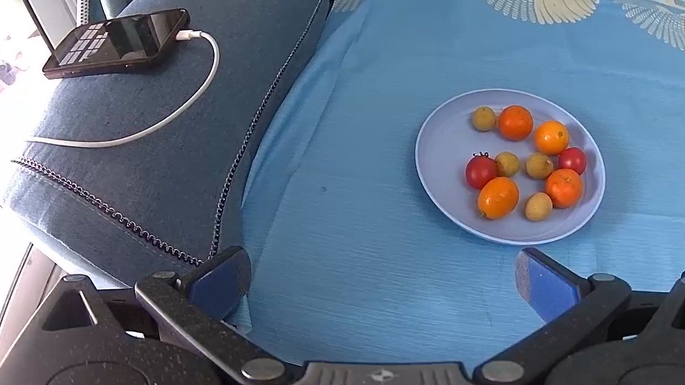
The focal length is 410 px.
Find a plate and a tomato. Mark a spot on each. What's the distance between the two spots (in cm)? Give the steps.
Plate: pixel (447, 141), depth ≈ 42.0 cm
Tomato: pixel (480, 170), depth ≈ 37.6 cm
Difference in the image plane ≈ 3.8 cm
Depth difference = 42.0 - 37.6 = 4.4 cm
Distance = sqrt(difference in the image plane^2 + depth difference^2) = sqrt(3.8^2 + 4.4^2) = 5.8 cm
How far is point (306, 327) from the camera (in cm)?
31.5
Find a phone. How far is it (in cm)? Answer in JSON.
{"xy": [124, 44], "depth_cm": 29.9}
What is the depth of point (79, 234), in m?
0.214
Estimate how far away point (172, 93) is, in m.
0.294
